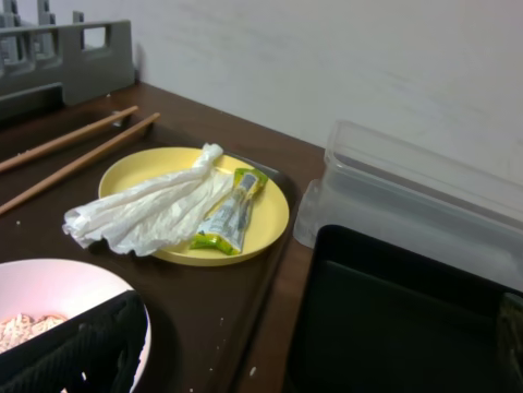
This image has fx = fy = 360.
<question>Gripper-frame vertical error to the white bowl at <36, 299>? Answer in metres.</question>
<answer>Shift 0.080 metres down.</answer>
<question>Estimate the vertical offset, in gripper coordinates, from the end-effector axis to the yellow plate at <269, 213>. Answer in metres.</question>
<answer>It's 0.107 metres down.</answer>
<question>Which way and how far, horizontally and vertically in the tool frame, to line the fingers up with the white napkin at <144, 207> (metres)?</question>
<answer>It's 0.148 metres left and 0.065 metres down.</answer>
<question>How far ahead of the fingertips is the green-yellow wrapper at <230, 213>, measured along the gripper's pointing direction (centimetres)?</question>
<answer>Roughly 23.4 centimetres.</answer>
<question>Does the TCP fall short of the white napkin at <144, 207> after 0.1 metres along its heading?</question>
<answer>Yes.</answer>
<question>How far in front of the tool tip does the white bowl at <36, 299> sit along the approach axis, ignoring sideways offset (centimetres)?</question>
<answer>Still 10.0 centimetres.</answer>
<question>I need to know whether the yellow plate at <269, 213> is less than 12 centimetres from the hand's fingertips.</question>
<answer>No.</answer>
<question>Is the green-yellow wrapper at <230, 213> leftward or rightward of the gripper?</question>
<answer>The answer is left.</answer>
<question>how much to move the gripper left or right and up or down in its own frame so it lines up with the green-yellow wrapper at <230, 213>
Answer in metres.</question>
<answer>Move 0.084 metres left and 0.088 metres down.</answer>
